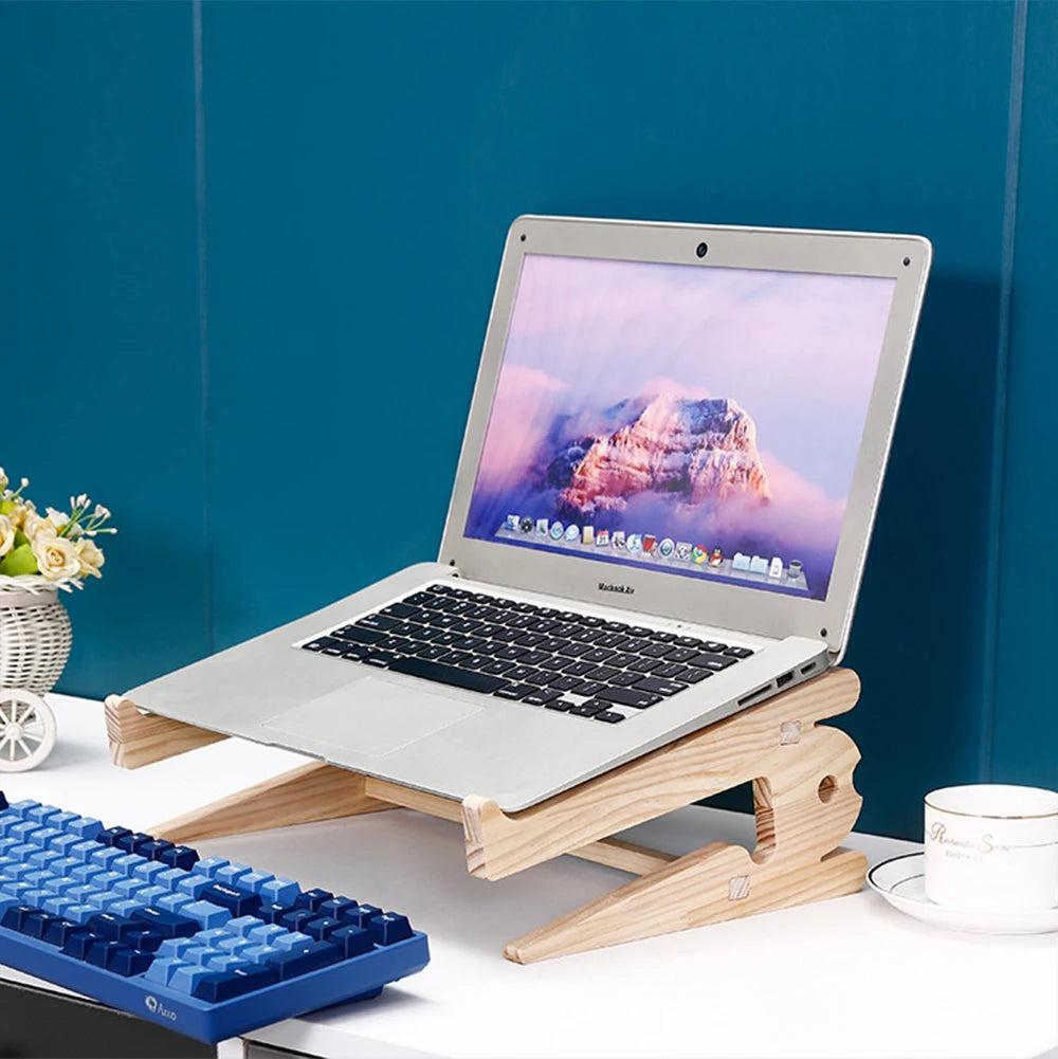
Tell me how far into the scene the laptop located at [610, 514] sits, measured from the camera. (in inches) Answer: approx. 55.7 inches
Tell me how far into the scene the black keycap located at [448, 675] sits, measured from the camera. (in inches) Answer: approx. 52.8 inches
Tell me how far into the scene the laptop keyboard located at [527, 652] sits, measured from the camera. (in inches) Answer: approx. 53.4 inches
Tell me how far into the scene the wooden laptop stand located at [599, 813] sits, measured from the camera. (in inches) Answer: approx. 48.1 inches
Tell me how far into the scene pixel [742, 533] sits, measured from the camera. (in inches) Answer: approx. 53.6 inches
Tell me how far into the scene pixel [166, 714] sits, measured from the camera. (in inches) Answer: approx. 52.7 inches
